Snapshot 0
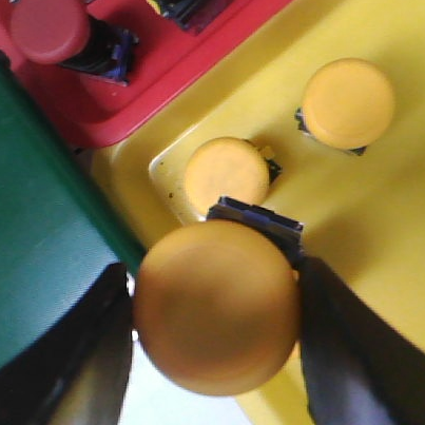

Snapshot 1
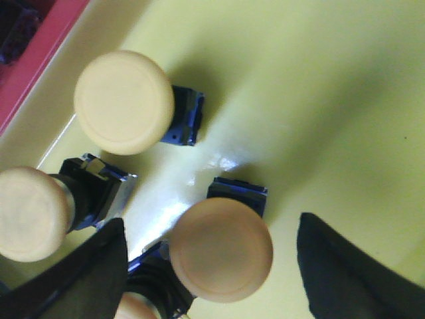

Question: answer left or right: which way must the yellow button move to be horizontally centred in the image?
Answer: right

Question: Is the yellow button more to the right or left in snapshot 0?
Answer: right

